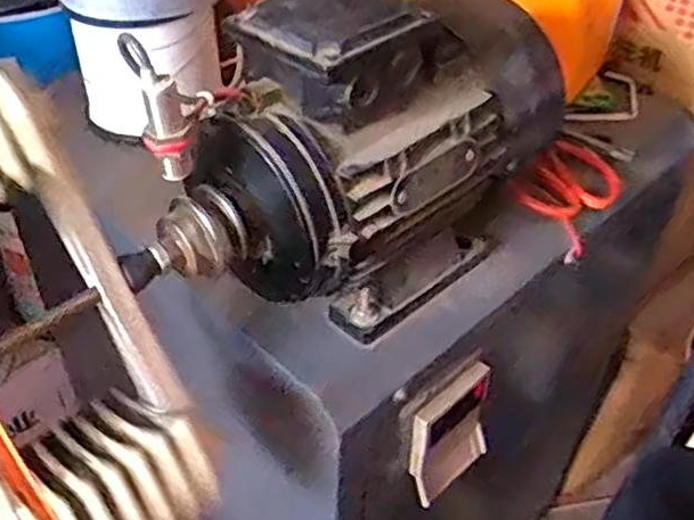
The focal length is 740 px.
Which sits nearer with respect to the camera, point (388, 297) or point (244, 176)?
point (244, 176)

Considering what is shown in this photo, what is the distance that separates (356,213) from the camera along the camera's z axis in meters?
0.411

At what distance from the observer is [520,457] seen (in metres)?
1.000

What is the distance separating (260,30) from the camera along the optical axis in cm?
40.2

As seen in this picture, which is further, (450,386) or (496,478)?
(496,478)

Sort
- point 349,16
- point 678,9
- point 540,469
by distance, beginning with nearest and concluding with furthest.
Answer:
point 349,16 < point 678,9 < point 540,469

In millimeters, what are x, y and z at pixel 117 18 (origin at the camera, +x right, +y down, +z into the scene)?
(-171, -181, 535)

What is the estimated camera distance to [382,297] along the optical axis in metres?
0.478

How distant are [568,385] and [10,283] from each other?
690mm

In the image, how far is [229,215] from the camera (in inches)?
16.43

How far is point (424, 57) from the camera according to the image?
43.9 cm

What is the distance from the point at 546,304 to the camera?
91.3 centimetres

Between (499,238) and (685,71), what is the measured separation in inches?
8.81

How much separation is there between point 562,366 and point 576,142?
0.428m

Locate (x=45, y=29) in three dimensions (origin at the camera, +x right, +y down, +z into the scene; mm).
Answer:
(-270, -207, 634)

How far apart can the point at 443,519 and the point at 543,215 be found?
0.588 meters

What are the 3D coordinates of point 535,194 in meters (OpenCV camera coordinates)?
(0.136, -0.049, 0.562)

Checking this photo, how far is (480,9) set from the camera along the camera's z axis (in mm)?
475

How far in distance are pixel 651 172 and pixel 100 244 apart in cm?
41.8

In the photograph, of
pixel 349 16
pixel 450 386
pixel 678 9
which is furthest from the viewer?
pixel 678 9

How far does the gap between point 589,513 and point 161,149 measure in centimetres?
84.1

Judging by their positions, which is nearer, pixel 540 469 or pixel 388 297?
pixel 388 297

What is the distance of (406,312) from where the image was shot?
1.584 feet
